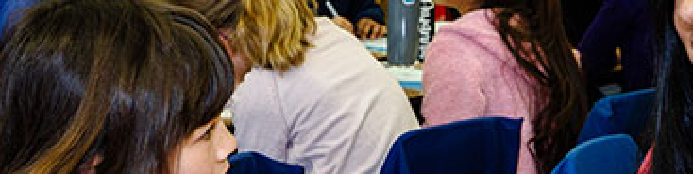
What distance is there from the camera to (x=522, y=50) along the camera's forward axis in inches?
110

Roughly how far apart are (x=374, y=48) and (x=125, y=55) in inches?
107

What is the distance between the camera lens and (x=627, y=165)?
196 centimetres

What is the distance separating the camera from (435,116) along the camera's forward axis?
2773 millimetres

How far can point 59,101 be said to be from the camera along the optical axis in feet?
4.18

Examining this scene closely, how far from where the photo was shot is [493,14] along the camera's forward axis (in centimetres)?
286

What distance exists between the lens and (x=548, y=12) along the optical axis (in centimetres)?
297

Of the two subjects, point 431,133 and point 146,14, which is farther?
point 431,133

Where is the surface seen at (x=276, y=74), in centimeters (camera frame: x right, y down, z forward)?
(-13, -2, 248)

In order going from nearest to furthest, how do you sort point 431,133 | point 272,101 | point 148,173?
point 148,173
point 431,133
point 272,101

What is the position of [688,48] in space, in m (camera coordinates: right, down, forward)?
(0.31, -0.03, 1.09)

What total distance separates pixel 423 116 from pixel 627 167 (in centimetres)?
92

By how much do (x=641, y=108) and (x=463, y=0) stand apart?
822mm

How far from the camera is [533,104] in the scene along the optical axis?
9.15 feet

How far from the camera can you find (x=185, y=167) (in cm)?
132

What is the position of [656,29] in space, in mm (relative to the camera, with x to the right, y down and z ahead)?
(315, -59, 1246)

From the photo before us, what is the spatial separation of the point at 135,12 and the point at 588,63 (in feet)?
8.70

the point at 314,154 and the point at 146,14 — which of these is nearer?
the point at 146,14

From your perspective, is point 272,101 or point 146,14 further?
point 272,101

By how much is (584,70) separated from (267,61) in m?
1.58

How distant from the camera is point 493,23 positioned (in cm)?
283

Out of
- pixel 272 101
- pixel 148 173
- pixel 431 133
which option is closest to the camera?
pixel 148 173

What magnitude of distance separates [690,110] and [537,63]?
161 cm
